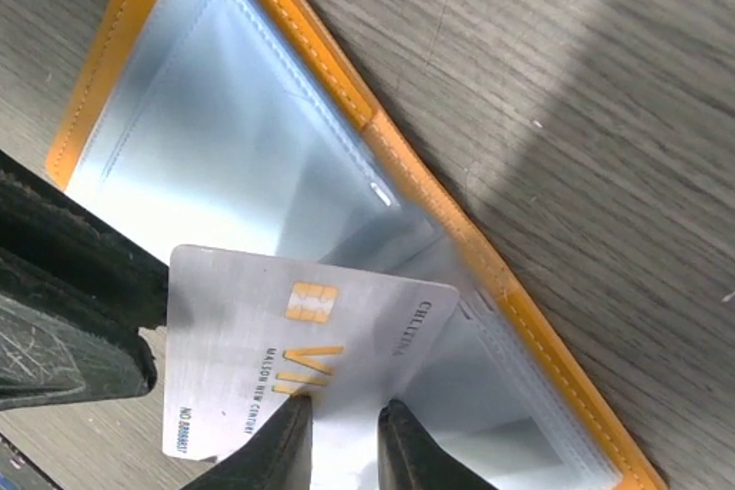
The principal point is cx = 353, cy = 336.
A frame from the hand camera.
[request] Along the camera's axes (x right, y down, z forward), how many centimeters is the orange stitched wallet from the gripper's fingertips in x, in y, and in z? Make each value positive if it lies on that axis's positive side of the fingertips.
[reply] [-4.8, -8.7, -1.2]
[request] Relative to the point where the closed fingertips meet, find the position of the credit card along the camera axes x right, y down, z forward. Give the answer in centimeters.
[reply] [-1.0, -2.0, -2.7]
